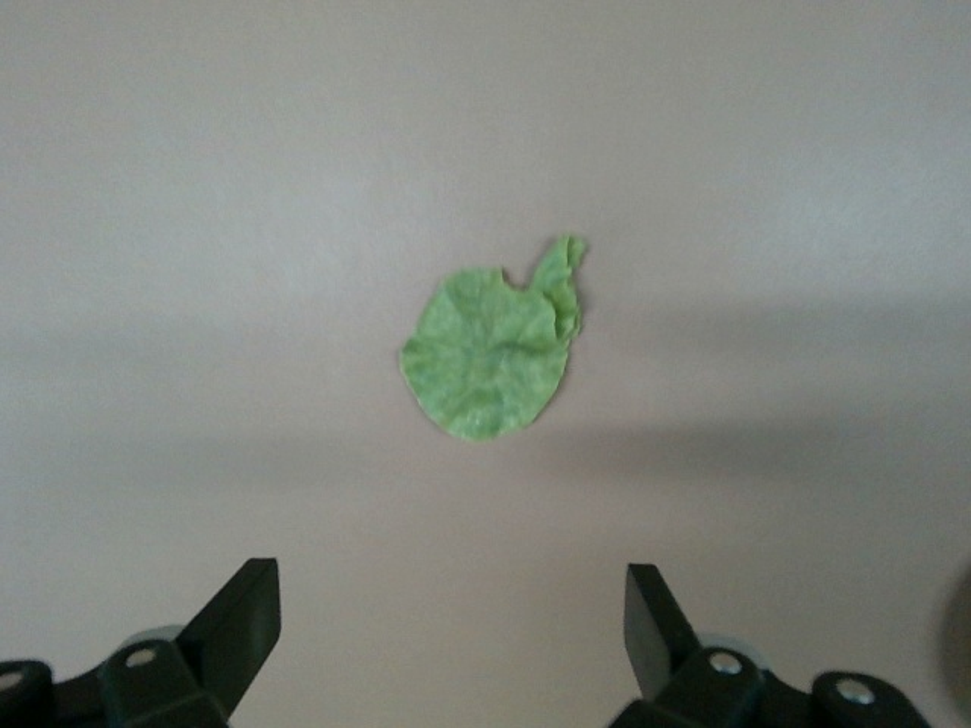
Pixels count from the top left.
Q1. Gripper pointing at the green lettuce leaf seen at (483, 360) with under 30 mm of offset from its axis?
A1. No

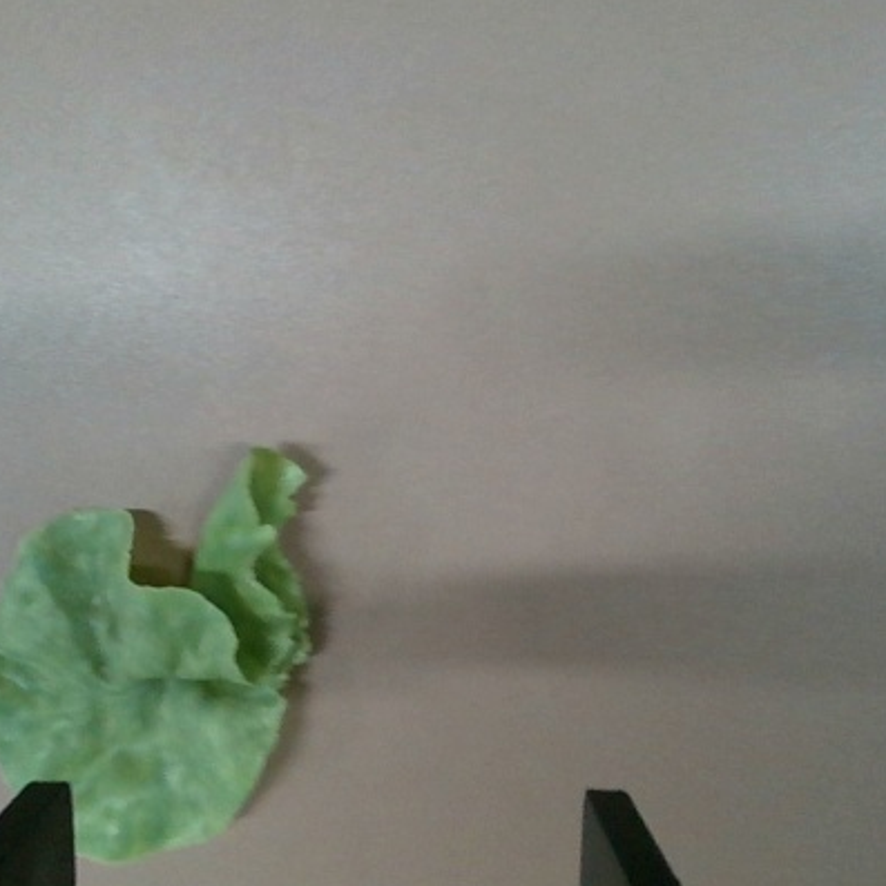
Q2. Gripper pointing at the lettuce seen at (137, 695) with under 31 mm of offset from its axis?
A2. No

